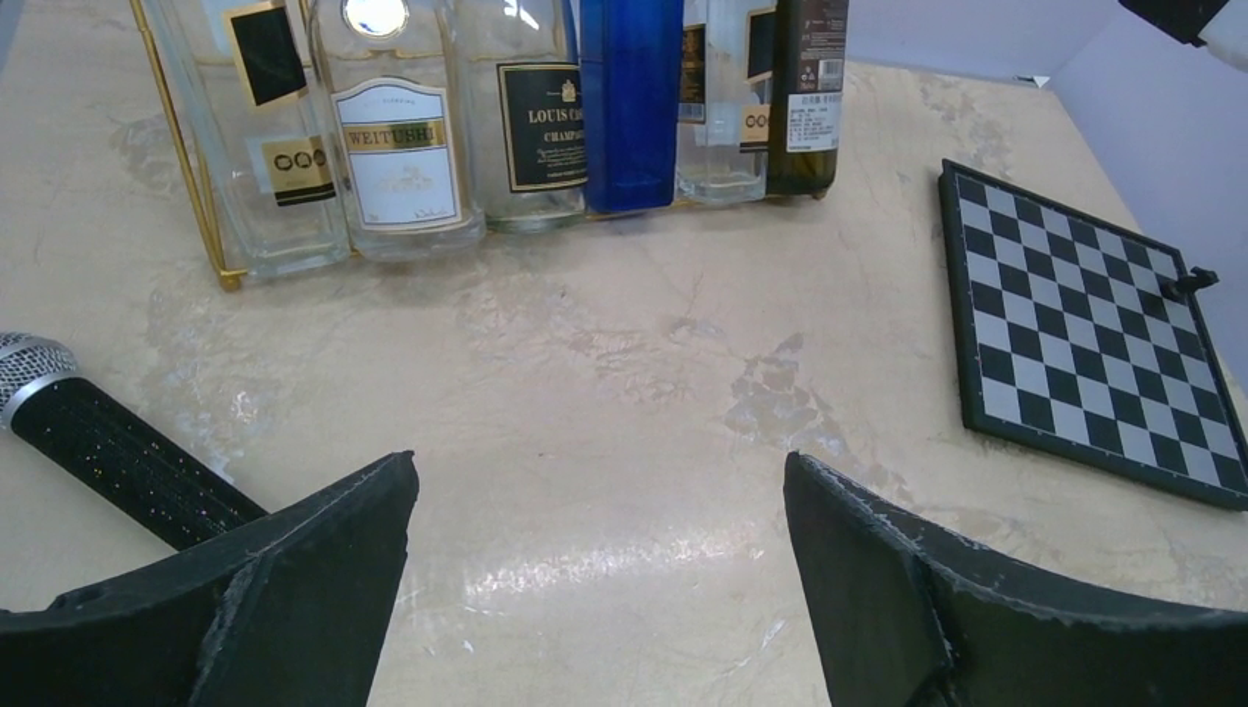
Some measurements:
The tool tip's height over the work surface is 267 millimetres.
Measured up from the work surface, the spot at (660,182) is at 48 millimetres.
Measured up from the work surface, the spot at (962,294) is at 19 millimetres.
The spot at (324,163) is 87 millimetres above the work surface.
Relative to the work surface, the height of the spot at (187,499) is 34 millimetres.
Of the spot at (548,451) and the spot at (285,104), the spot at (548,451) is lower.
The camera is 406 millimetres above the work surface.
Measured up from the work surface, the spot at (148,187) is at 0 millimetres.
